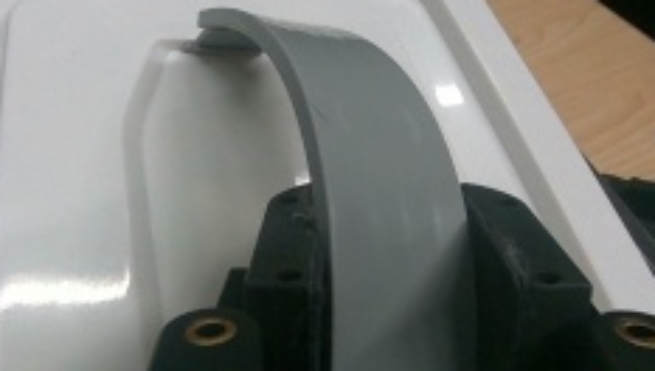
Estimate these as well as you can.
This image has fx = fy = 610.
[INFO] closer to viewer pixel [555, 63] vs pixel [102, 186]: Pixel [102, 186]
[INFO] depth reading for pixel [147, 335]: 103 millimeters
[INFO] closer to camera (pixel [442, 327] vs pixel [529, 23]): Pixel [442, 327]
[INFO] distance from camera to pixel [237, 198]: 131 millimeters
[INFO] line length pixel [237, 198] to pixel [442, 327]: 63 millimeters
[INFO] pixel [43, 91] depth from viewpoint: 139 millimeters
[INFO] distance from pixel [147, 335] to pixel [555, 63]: 469 millimeters
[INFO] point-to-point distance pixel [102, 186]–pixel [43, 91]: 32 millimeters
